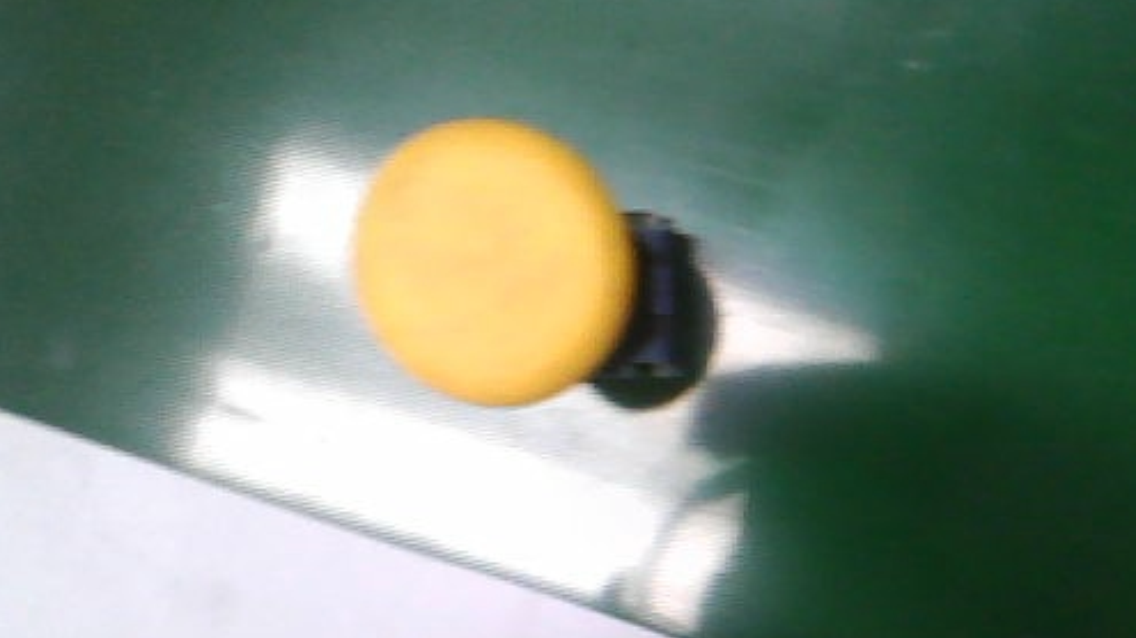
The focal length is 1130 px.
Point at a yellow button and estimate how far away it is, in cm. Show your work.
Pixel: (492, 232)
Edges: (493, 120), (493, 402)
Span in pixels = 402 - 120 = 282 px
Real span ≈ 3.6 cm
Distance = focal length × real span / span in pixels = 1130 × 3.6 / 282 = 14.4 cm
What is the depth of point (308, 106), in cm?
22.5
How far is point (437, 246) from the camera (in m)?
0.14
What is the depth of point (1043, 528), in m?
0.21
